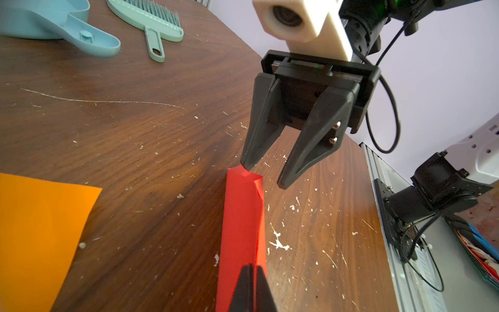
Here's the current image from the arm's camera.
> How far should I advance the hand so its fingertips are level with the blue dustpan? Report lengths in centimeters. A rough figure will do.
Something like 15 cm.
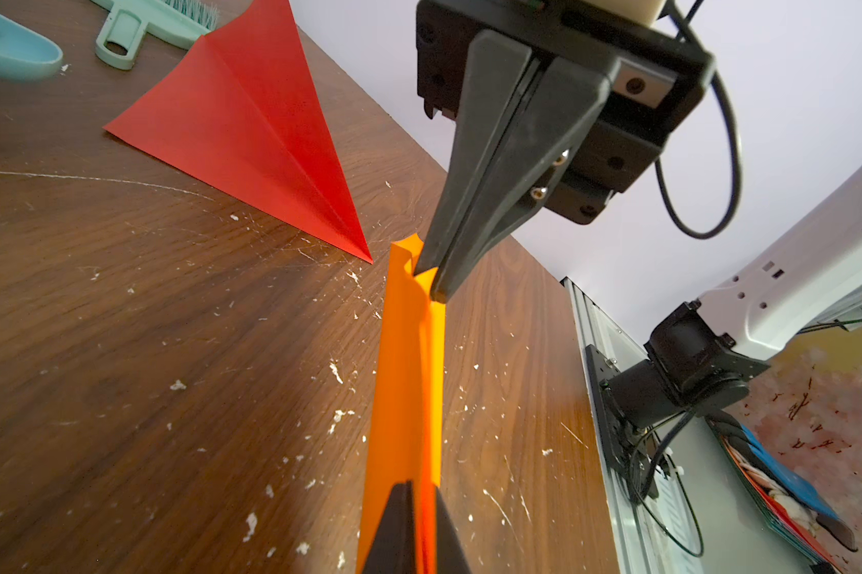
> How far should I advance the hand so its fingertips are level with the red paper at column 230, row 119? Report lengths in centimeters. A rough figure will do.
Something like 26 cm.
